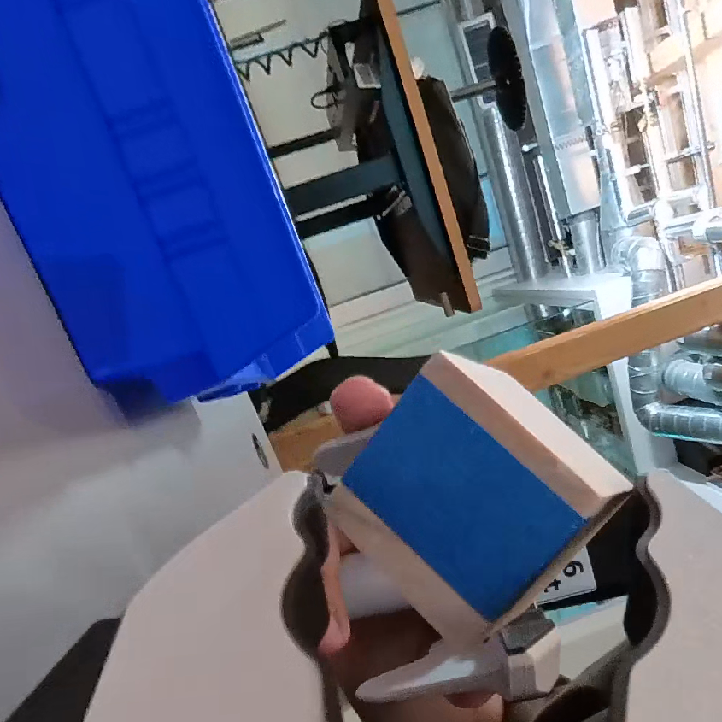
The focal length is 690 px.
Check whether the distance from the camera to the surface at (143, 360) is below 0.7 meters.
yes

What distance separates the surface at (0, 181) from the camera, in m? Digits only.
0.328

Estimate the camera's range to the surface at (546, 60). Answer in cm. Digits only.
534.6

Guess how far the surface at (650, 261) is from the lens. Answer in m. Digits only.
4.121

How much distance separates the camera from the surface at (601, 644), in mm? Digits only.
2918

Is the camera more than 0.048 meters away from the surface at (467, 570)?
yes

